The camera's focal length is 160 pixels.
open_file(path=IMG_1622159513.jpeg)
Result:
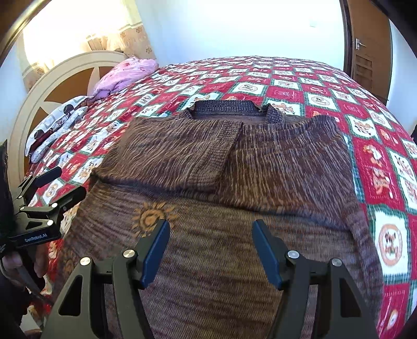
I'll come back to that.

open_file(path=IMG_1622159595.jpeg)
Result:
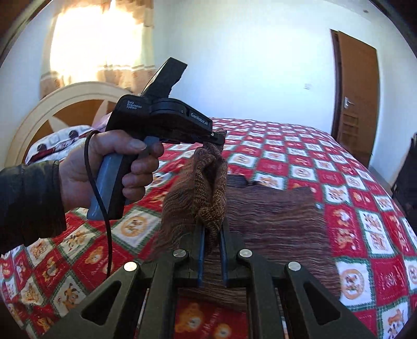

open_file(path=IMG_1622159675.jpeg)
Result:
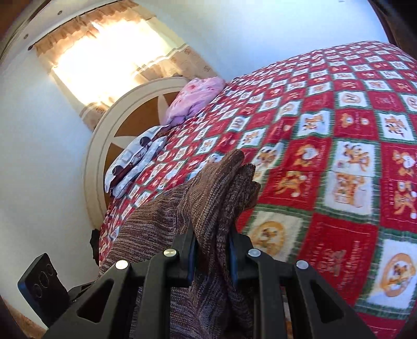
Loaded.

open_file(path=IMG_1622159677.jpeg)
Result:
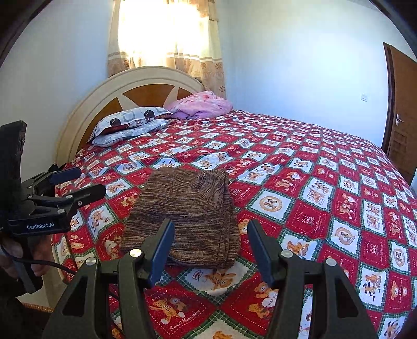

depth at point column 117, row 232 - 26.9 cm.
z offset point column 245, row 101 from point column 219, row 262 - 210.2 cm.
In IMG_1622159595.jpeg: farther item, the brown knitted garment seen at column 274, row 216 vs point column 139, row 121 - The brown knitted garment seen at column 274, row 216.
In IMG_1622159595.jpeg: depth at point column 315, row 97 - 161.1 cm.
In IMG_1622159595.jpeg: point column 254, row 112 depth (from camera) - 201.0 cm.
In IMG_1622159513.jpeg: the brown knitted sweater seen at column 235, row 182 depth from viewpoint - 17.4 cm.
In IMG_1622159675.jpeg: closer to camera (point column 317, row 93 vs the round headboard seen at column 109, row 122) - Point column 317, row 93.
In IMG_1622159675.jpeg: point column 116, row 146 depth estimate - 112.8 cm.
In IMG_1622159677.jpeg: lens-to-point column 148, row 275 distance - 6.6 cm.
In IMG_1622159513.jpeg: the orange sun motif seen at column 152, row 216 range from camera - 16.4 cm.
